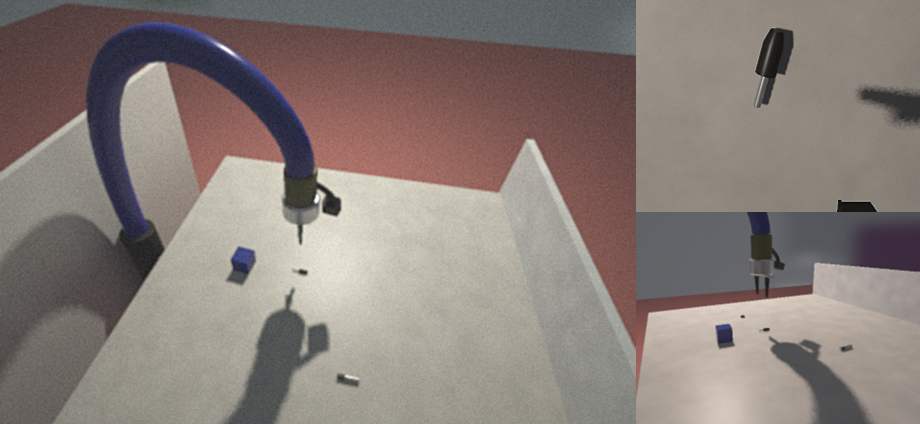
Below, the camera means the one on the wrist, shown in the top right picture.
From this vantage point, how far off is the plug seen at (768,62)? No need to be exact. Say it as you would aloud.
two hundred four millimetres
From this vantage point, how far off is the spot at pixel (895,172)? No need to be exact. Say it as you would aloud.
two hundred forty-four millimetres
From this vantage point, how far off is the spot at pixel (842,83)? No need to be exact. Say it as you would aloud.
two hundred twenty-two millimetres
From this vantage point, how far off is the spot at pixel (775,208)? No need to be exact. Say it as you would aloud.
two hundred forty-eight millimetres
